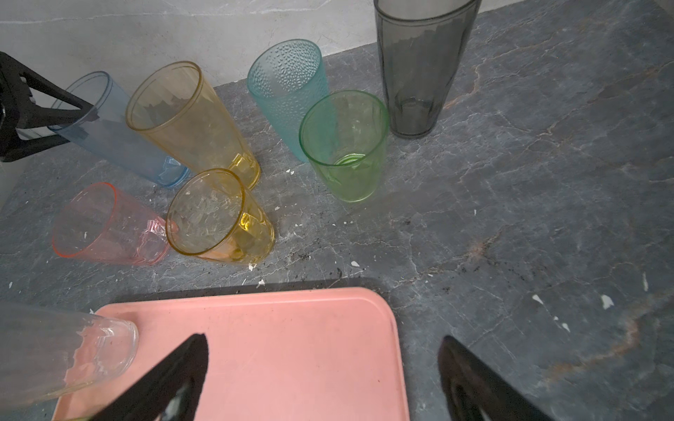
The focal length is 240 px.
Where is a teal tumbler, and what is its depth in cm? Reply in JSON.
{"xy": [286, 81], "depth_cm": 27.7}
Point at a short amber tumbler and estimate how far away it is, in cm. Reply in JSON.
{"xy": [235, 234], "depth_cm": 20.8}
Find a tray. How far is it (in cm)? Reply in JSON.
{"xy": [305, 349], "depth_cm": 23.3}
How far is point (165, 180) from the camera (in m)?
0.362
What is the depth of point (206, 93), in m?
0.225
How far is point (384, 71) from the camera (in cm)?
23.8
